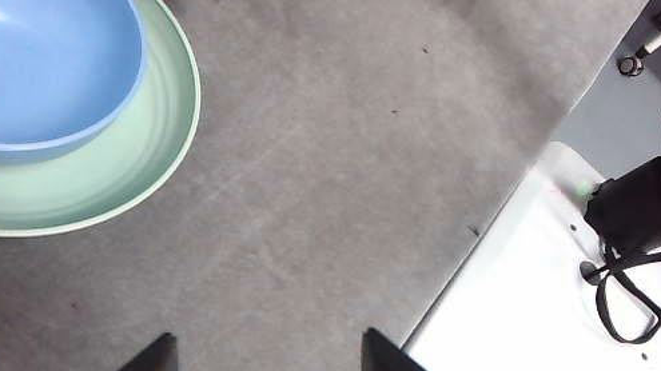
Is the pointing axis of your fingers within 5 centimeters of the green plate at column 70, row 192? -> No
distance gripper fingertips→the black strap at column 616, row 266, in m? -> ~0.426 meters
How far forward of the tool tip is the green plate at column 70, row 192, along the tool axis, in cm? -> ~19.2 centimeters
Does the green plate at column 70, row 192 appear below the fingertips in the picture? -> No
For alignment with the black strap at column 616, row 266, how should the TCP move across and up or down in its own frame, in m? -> Right by 0.259 meters and down by 0.135 meters
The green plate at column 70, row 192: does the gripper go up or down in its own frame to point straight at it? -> Down
